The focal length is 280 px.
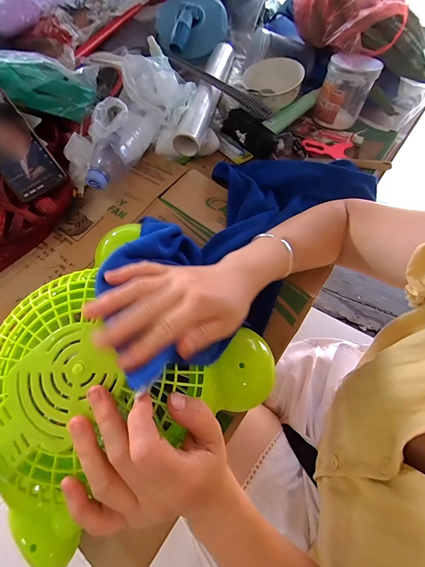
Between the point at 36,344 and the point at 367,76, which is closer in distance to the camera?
the point at 36,344

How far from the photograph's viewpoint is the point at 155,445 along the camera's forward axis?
189 mm

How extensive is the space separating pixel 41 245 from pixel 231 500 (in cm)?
40.7

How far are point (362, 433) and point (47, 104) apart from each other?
60.7cm

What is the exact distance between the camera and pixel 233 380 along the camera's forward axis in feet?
1.038

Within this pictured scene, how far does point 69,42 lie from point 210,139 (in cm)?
30.3

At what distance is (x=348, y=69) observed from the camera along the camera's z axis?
43.1cm

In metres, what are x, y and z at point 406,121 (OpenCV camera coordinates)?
(0.352, -0.298, 0.502)

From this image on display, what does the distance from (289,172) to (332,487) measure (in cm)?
41.1

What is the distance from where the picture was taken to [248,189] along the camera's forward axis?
16.89 inches

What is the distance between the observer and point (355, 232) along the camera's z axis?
34.4 centimetres

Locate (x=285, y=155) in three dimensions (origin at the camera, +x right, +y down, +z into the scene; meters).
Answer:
(0.135, -0.239, 0.503)

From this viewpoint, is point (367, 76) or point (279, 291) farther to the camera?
point (367, 76)

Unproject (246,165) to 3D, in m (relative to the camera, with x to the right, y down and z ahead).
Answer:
(0.057, -0.202, 0.459)

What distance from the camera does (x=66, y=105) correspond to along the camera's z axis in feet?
1.318

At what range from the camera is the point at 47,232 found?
0.413m

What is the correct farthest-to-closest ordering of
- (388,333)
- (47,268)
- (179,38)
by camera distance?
(179,38) → (47,268) → (388,333)

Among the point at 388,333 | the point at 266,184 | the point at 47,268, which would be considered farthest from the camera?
the point at 266,184

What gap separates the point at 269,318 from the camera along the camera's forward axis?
0.375 metres

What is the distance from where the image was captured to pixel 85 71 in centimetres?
38.3

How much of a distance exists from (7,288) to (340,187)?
53.1 centimetres

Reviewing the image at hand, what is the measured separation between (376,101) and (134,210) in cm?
48.1

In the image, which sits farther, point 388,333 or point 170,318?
point 388,333
